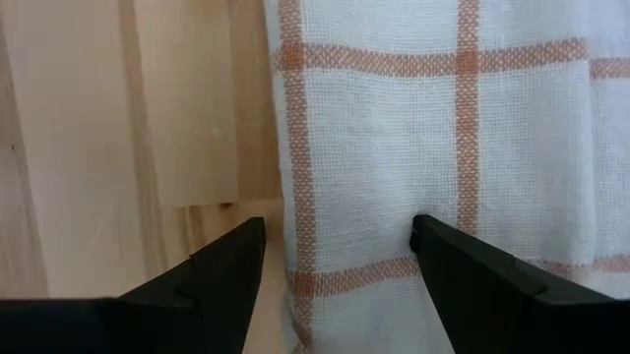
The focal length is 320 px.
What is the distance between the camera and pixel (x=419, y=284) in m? Approx. 0.112 meters.
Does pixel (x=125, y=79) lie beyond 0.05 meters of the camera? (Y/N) Y.
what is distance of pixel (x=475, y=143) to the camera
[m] Approx. 0.106 meters.
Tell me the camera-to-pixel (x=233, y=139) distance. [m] Approx. 0.104 meters.
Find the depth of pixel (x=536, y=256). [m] Approx. 0.110 meters.
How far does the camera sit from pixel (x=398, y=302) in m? Approx. 0.112 meters.
